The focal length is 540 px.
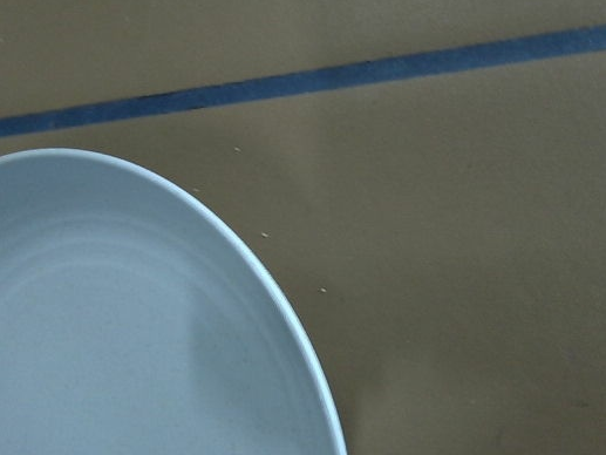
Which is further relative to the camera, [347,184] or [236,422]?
[347,184]

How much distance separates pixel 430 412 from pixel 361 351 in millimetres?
36

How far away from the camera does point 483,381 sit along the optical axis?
21.3 cm

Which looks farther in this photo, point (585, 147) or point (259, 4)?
point (259, 4)

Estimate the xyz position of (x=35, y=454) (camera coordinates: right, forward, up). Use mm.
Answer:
(-104, 210, -88)

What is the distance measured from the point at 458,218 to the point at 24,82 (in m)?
0.221

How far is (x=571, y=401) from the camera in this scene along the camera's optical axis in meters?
0.207

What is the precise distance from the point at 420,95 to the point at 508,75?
3.5cm

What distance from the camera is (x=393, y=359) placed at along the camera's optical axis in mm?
220

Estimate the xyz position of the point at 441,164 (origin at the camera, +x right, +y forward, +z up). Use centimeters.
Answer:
(5.7, 22.3, 2.6)

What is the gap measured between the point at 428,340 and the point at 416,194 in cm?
6.0

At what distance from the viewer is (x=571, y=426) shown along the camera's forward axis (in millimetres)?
206

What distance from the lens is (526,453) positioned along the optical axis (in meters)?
0.208

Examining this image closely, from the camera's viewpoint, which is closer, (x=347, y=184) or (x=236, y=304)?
(x=236, y=304)

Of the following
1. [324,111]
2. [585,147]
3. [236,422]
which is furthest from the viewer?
[324,111]

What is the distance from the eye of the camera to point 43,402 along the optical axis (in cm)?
21.0

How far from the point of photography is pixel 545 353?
0.210 m

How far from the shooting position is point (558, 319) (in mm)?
210

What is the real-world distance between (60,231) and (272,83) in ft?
0.357

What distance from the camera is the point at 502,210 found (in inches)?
8.55

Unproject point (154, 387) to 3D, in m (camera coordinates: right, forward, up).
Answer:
(-0.054, 0.197, -0.058)

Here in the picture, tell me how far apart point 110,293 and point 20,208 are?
0.154 feet

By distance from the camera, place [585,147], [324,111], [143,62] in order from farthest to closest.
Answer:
[143,62] > [324,111] > [585,147]
